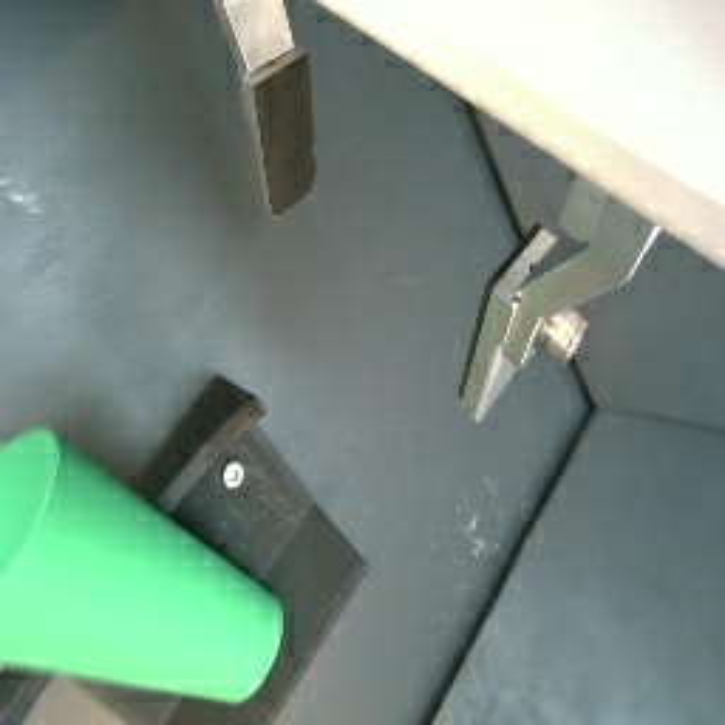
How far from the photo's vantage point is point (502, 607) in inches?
12.40

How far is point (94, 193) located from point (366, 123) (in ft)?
0.490

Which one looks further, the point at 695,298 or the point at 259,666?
the point at 695,298

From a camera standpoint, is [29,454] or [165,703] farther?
[165,703]

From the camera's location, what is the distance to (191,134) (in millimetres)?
218

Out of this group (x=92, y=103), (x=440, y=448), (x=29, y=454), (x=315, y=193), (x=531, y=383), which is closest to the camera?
(x=29, y=454)

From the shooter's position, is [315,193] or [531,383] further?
[531,383]

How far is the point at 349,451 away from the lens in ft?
0.879

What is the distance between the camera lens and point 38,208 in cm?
19.1

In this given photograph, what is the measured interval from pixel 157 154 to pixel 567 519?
12.94 inches

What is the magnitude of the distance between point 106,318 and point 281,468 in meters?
0.103

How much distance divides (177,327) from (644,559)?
13.35 inches

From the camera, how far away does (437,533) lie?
11.92 inches

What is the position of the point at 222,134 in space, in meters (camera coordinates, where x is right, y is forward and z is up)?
(-0.068, 0.225, 0.088)

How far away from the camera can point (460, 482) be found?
0.310 meters

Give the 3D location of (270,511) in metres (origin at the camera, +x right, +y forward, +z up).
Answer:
(-0.045, 0.239, -0.060)

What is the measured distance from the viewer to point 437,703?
31.1 cm

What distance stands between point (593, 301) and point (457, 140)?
138 millimetres

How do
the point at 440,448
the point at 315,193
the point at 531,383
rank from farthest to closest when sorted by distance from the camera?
the point at 531,383, the point at 440,448, the point at 315,193

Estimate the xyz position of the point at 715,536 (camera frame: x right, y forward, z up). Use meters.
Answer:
(0.265, 0.322, -0.096)

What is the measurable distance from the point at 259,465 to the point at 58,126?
15.0 cm

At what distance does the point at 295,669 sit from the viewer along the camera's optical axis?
0.715ft

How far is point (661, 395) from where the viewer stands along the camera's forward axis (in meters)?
0.345
